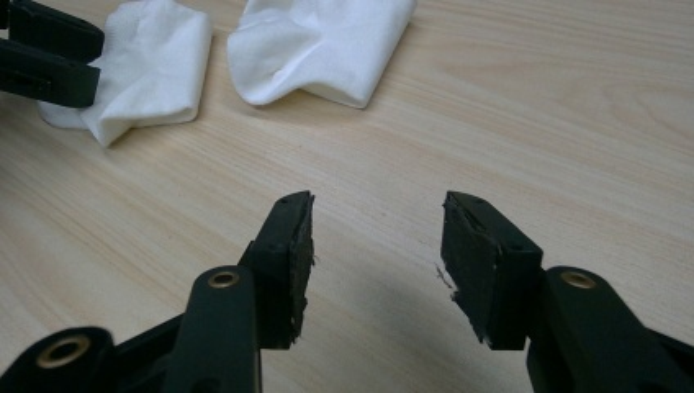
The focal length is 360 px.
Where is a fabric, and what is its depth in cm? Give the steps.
Position in the image: (315, 45)
Opposite edges: (228, 54), (392, 54)
Apparent size = 392 − 228 = 164 px
Physical size ≈ 8.3 cm
Depth = focal length × physical size / apparent size = 360 × 8.3 / 164 = 18.2 cm
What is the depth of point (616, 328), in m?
0.055
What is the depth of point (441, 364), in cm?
11.5
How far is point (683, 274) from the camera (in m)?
0.122
